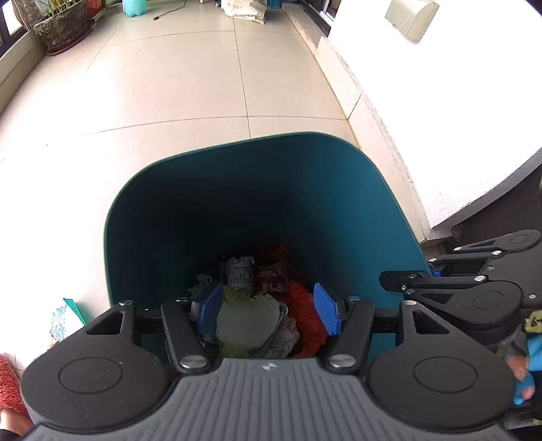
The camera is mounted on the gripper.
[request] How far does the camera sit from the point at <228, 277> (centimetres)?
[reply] Roughly 36.2 centimetres from the viewpoint.
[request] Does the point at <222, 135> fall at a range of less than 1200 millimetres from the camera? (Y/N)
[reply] Y.
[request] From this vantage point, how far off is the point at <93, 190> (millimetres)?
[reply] 442 millimetres from the camera.
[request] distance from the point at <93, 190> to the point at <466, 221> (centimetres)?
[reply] About 76.9 centimetres, straight-line.
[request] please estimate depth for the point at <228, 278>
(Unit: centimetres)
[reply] 36.2 centimetres or so.
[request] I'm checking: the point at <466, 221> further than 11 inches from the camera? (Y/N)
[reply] Y.
